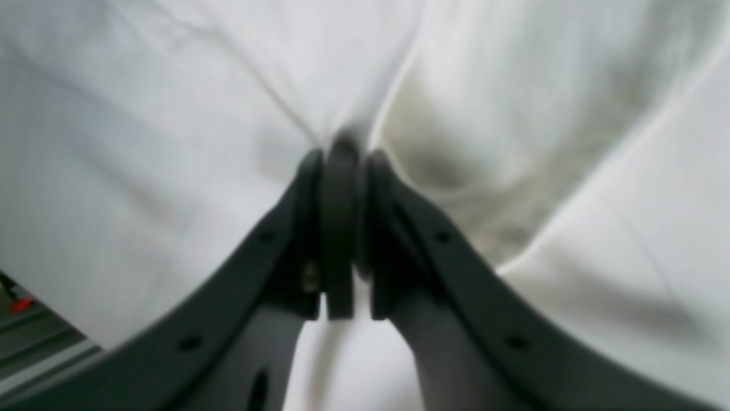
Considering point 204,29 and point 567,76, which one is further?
point 204,29

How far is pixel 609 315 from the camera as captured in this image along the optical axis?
112 millimetres

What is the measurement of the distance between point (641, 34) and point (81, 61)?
0.679 ft

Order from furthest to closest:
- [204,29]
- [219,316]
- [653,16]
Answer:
[204,29] → [653,16] → [219,316]

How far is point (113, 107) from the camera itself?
0.171 meters

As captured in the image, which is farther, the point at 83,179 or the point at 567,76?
the point at 83,179

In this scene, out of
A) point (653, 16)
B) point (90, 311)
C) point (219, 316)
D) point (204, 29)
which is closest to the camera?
point (219, 316)

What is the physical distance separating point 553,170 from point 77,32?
0.198 m

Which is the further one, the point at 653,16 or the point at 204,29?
the point at 204,29

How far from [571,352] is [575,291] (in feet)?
0.205

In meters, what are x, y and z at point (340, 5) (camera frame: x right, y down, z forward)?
(-0.008, -0.063, 0.125)

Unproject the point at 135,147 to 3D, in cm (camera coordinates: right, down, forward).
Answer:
(-10.0, -2.5, 17.1)

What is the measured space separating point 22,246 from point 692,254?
1.002 feet

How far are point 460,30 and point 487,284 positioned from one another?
0.075 m

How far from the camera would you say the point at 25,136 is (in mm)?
201

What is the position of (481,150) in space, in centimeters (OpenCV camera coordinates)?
(3.2, -1.5, 11.1)

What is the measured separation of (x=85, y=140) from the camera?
7.21 inches

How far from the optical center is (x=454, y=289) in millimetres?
69

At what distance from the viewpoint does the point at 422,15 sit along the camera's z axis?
115 mm

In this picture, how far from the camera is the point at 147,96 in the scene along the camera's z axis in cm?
16.2

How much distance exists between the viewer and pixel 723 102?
9.0 centimetres

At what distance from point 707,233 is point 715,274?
0.010 meters

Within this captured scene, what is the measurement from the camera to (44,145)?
0.197 metres
